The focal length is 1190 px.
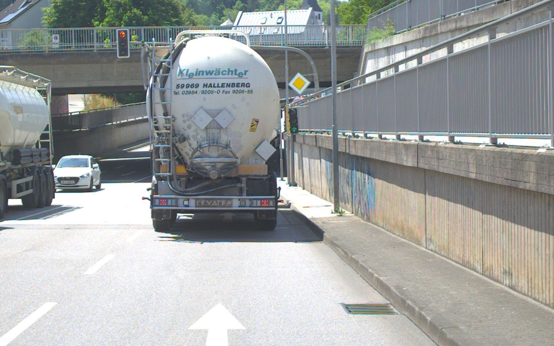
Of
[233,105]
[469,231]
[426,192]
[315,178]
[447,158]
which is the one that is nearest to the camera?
[469,231]

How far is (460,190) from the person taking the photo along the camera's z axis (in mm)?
14915

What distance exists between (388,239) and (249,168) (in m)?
3.76

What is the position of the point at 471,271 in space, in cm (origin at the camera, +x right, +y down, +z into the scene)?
(225, 114, 1388)

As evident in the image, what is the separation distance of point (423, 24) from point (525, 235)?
30.7 meters

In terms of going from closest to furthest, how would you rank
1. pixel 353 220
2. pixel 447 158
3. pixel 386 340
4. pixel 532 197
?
1. pixel 386 340
2. pixel 532 197
3. pixel 447 158
4. pixel 353 220

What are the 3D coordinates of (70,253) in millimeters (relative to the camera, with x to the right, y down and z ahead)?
(-3251, 1251, 18743)

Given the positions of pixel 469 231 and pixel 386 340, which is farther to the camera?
pixel 469 231

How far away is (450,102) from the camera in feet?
52.2

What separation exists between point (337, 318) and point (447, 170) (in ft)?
14.4

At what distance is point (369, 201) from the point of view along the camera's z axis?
84.7 feet

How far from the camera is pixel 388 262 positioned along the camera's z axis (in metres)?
15.3

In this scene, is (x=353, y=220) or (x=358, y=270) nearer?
(x=358, y=270)

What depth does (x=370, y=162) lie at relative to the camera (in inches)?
994

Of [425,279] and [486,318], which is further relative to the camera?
[425,279]

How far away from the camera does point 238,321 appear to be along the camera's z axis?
11.1m

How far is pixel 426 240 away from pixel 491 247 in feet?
15.3

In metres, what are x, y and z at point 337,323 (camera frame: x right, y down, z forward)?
(0.56, 1.38, 11.09)

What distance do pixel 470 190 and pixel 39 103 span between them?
20.7 metres

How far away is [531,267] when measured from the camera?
446 inches

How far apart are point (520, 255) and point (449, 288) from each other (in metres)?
0.94

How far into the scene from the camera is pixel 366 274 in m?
15.5

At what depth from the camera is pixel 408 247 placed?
17.6 meters
